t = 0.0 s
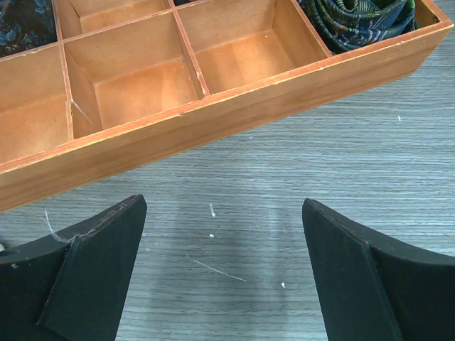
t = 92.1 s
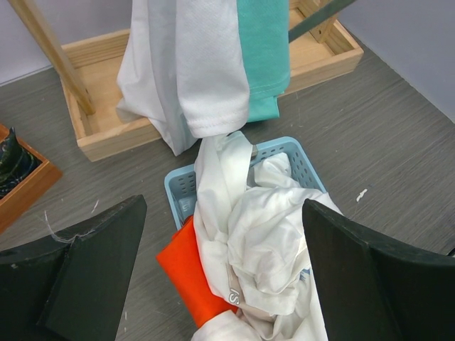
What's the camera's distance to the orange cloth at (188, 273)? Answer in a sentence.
The distance between the lens and the orange cloth at (188, 273) is 12.3 in.
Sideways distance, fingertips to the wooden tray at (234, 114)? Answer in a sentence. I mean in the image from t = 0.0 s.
The lateral move that lines the hand up with the wooden tray at (234, 114) is 0.3 in right.
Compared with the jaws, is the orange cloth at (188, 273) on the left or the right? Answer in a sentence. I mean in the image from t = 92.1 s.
Measured against the claw, the orange cloth at (188, 273) lies left.
